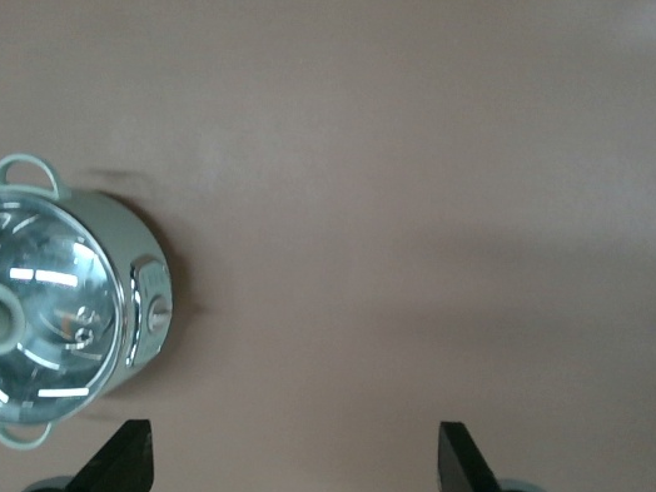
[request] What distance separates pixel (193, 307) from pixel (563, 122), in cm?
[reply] Approximately 49.2 cm.
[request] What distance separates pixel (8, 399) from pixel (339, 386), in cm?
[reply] Approximately 36.7 cm.
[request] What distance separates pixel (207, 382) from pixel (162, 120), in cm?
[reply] Approximately 33.0 cm.
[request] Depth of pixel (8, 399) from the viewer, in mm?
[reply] Approximately 499 mm.
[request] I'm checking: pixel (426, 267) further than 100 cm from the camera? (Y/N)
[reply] N.
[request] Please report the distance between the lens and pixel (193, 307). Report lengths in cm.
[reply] Approximately 60.6 cm.
